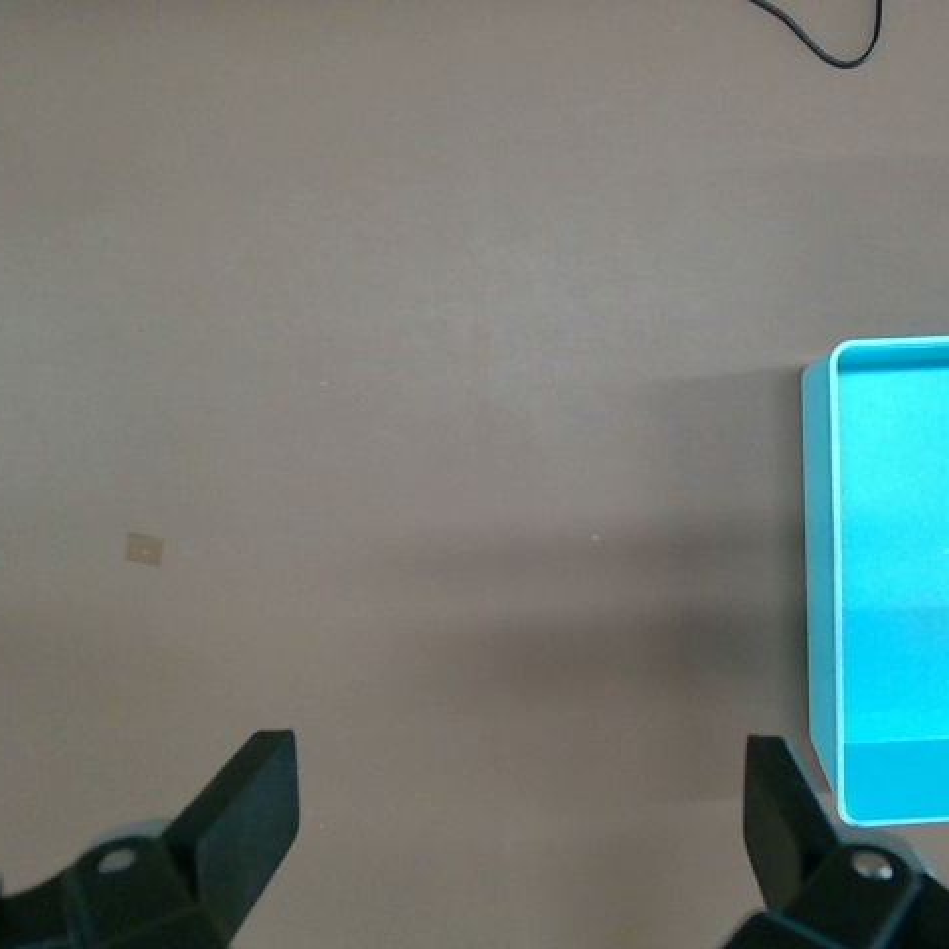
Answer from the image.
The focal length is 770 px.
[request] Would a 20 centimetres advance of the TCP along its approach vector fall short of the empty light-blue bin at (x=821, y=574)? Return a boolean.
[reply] True
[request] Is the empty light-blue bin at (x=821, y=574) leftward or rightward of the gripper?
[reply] It's right for the empty light-blue bin at (x=821, y=574).
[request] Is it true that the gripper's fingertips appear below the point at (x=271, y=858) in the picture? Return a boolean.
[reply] False.
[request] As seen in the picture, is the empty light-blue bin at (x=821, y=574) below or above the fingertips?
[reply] In the picture, the empty light-blue bin at (x=821, y=574) is above the fingertips.
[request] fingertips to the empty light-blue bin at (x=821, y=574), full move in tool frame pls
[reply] The gripper should go 18.5 centimetres to the right, 5.1 centimetres down and 36.6 centimetres forward.
